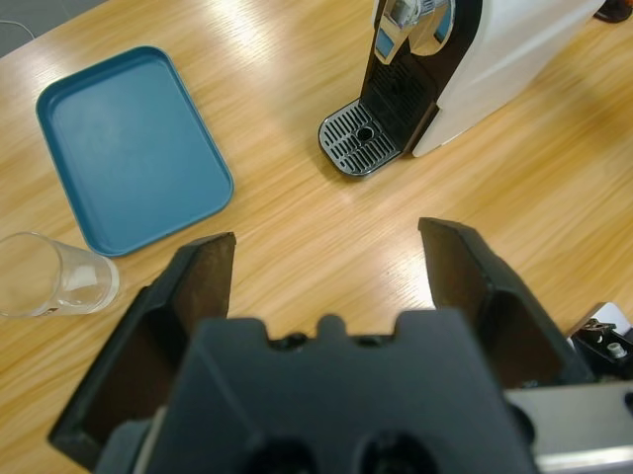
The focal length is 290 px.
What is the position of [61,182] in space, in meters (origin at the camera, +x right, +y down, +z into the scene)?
(-0.292, -0.083, 0.324)

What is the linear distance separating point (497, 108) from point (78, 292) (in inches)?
20.03

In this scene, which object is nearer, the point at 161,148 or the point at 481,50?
the point at 481,50

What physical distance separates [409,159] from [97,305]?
15.18 inches

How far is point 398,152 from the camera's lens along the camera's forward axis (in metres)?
0.34

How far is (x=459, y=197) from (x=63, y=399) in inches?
19.36

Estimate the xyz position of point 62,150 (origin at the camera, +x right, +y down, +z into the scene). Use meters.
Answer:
(-0.307, -0.124, 0.339)

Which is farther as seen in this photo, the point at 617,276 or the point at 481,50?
the point at 617,276

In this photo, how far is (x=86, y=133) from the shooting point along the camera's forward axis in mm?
345

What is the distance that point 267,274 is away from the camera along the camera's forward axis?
0.33m

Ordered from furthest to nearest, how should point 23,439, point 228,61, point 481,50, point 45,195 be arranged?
point 228,61, point 45,195, point 23,439, point 481,50

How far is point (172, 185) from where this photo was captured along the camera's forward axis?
34.1 centimetres

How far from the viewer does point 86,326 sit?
310mm

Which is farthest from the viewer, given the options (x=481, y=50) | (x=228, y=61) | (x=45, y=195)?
(x=228, y=61)

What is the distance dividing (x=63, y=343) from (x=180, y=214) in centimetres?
18.0

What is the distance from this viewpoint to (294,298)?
1.076ft

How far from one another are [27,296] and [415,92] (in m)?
0.42

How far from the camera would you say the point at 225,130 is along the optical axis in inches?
14.05

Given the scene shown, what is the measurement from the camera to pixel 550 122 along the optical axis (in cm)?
38.6

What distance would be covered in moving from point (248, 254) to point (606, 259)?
0.44 metres

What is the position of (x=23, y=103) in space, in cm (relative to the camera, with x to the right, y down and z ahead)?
(-37.2, -19.0, 34.7)

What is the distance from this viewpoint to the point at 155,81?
1.184 feet
